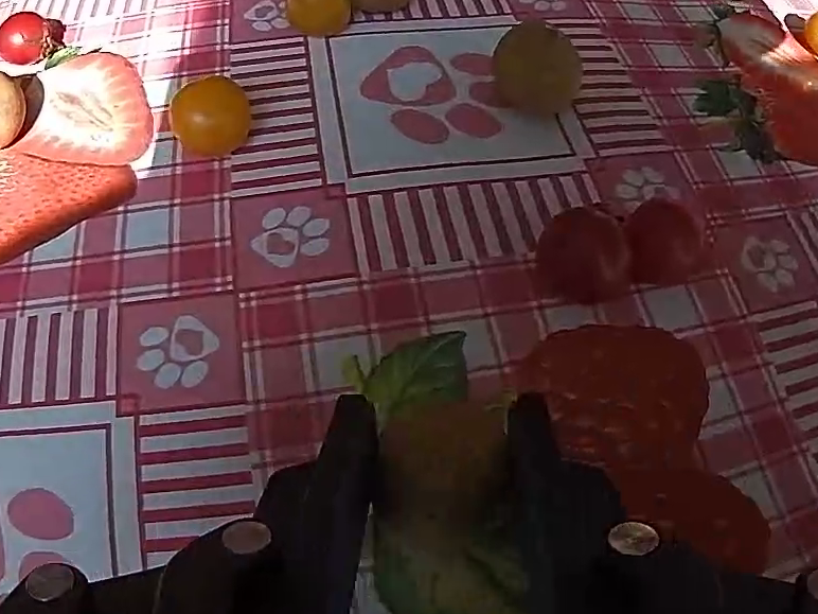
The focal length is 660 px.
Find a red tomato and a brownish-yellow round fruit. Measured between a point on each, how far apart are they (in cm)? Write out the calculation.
Red tomato: at (580, 250), depth ≈ 14.4 cm
Brownish-yellow round fruit: at (538, 68), depth ≈ 17.4 cm
Gap in the image plane ≈ 5.0 cm
Depth gap = 17.4 - 14.4 = 3.0 cm
Total distance = √(gap in the image plane² + depth gap²) = √(5.0² + 3.0²) = 5.8 cm
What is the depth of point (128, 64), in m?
0.190
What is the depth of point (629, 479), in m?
0.130
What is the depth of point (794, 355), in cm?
15.1
